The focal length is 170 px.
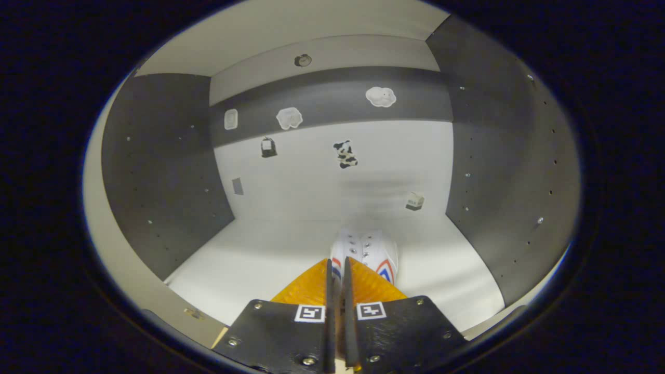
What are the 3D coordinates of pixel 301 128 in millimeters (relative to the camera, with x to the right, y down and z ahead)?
(-55, -122, 263)

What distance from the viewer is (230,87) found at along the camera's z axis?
23.7 centimetres

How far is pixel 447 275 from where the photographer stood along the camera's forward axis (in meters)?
0.15

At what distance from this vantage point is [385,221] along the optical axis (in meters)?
0.31

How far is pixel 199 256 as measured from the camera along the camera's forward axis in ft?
0.69

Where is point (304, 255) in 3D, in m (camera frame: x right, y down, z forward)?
(-0.044, 0.110, 0.232)

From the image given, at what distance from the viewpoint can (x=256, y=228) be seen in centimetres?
31.7

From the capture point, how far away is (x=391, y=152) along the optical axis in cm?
26.1

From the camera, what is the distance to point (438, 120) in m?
0.22

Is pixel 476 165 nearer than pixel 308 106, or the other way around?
pixel 476 165

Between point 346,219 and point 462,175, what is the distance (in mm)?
236

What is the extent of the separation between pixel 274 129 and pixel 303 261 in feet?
0.83

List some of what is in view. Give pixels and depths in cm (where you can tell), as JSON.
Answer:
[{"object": "white shoe", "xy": [370, 250]}, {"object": "white bottom shelf", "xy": [249, 259], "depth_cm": 22.0}]

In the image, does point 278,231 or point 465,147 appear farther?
point 278,231

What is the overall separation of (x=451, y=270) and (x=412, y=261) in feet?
0.20

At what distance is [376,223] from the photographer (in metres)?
0.30

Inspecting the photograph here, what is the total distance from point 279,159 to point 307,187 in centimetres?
8.0

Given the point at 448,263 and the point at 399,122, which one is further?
the point at 399,122
